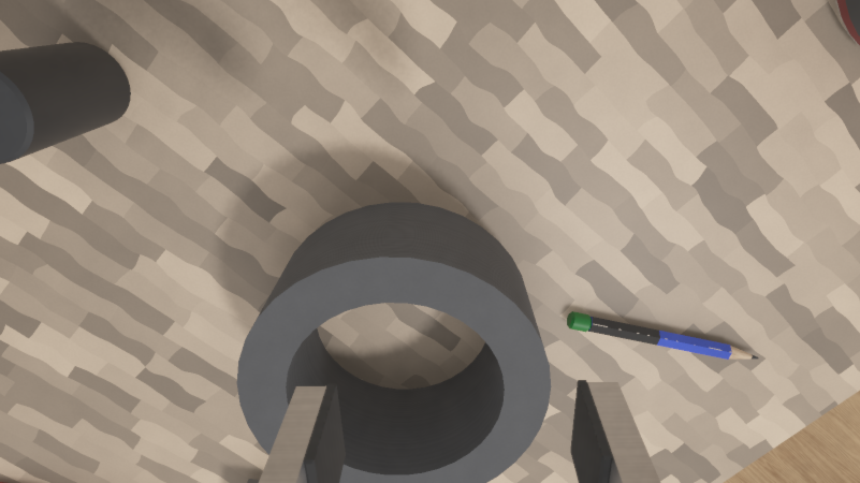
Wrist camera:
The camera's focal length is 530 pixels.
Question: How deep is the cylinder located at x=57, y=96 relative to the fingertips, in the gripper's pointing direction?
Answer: 2.9 in.

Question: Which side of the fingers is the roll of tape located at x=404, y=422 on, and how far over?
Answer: 0.8 in to the left.

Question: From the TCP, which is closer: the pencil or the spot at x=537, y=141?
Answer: The spot at x=537, y=141.

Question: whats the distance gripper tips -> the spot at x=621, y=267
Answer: 5.5 in.

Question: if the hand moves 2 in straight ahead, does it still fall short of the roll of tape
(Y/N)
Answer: Y.

